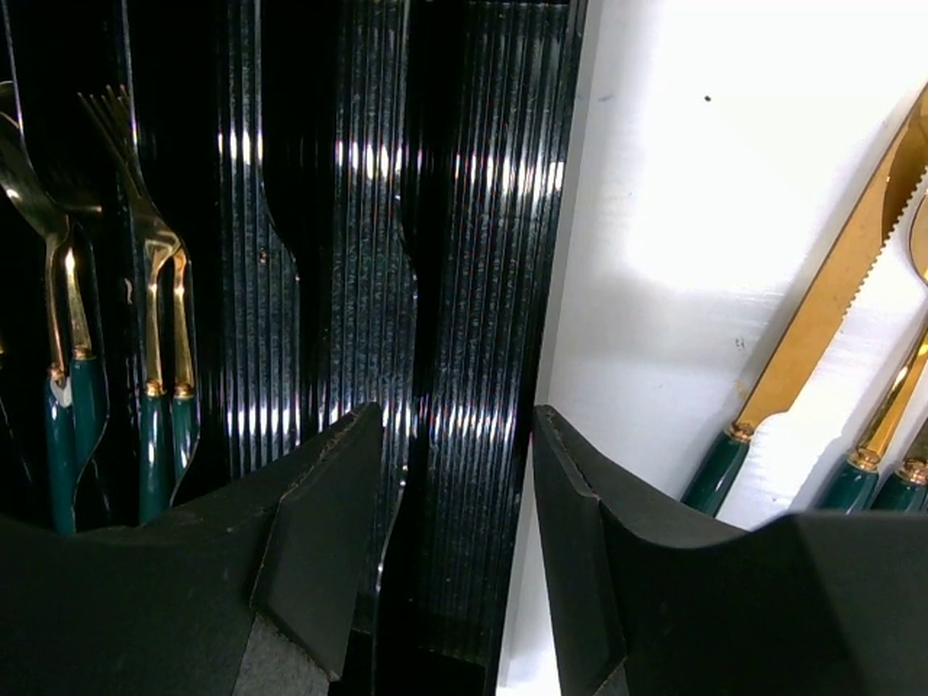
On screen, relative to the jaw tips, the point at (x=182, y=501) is lower.
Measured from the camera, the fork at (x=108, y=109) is 7.5 inches away.
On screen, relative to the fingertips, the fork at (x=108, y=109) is higher.
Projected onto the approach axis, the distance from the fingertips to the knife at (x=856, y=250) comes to 1.8 inches.
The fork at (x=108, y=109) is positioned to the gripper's left.
